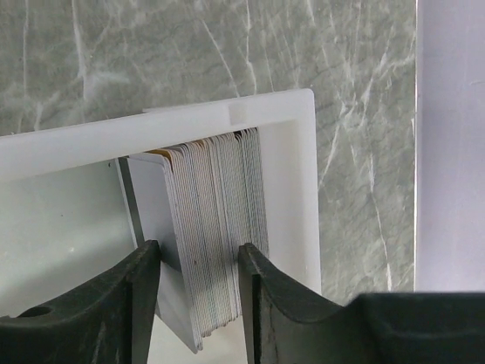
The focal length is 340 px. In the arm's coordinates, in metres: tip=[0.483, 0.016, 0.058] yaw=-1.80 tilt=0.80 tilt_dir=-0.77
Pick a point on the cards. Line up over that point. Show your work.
Cards: pixel (215, 227)
Spot straight below the gripper: (205, 245)
Offset right in the picture: about 0.003 m
Offset up in the picture: about 0.008 m
Picture right, in the arm's axes = (cos(yaw), sin(yaw)) = (cos(-1.80), sin(-1.80)) = (-0.227, -0.974)
Picture up, in the arm's axes = (-sin(yaw), cos(yaw)) = (0.974, -0.227)
Move = offset right * picture right + offset up * picture up = 0.003 * (-0.227, -0.974) + 0.008 * (0.974, -0.227) = (0.007, -0.005) m
Target = tip + move = (0.483, 0.016) + (0.007, -0.005) = (0.490, 0.011) m
Length of the move = sqrt(0.007^2 + (-0.005)^2) = 0.009 m
Lined up to begin with (within 0.02 m)? 0.009 < 0.02, so yes
